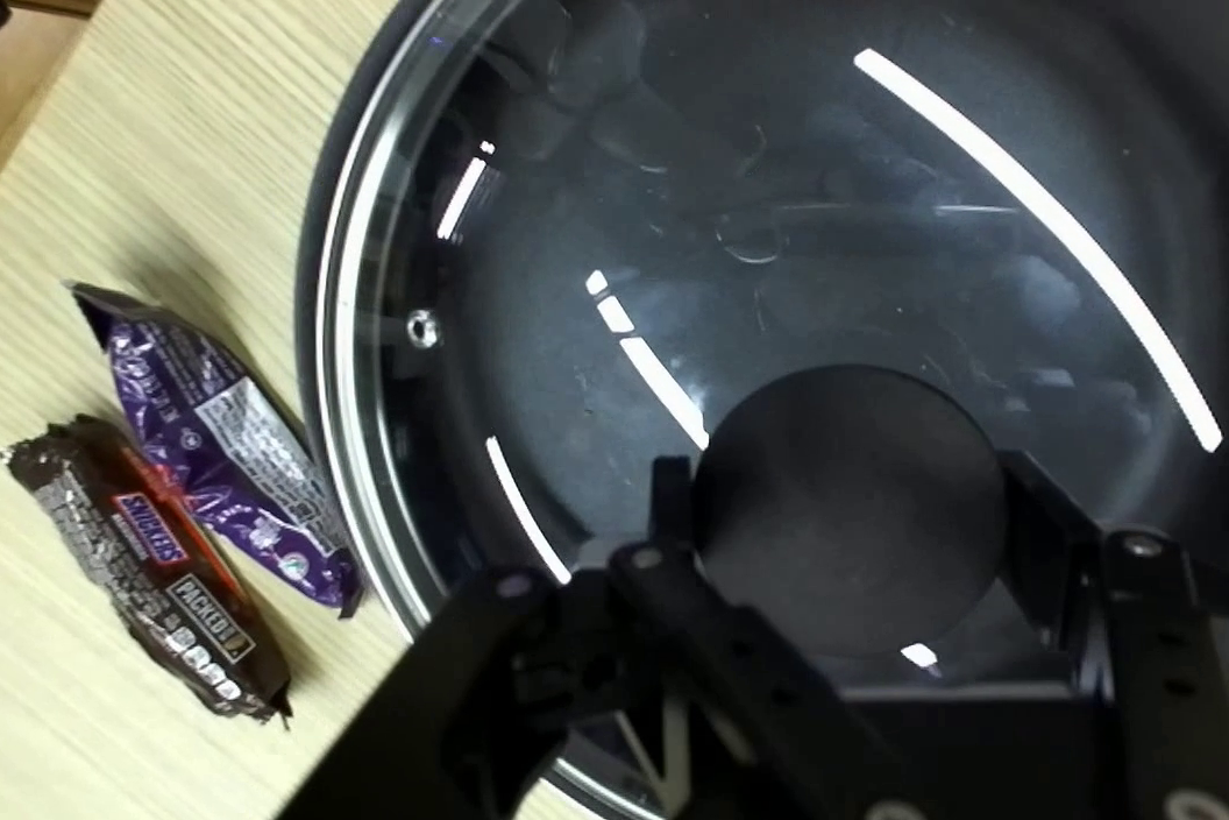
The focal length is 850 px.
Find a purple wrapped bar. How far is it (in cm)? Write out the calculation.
Location: (224, 449)
Edge pixels: (104, 290), (354, 612)
Size in the image = sqrt((354 - 104)^2 + (612 - 290)^2) = 408 px
True size: about 13.1 cm
Distance from the camera = focal length * true size / size in the image = 850 * 13.1 / 408 = 27.3 cm
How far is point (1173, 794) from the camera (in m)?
0.07
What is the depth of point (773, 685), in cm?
9.1
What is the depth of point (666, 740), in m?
0.11
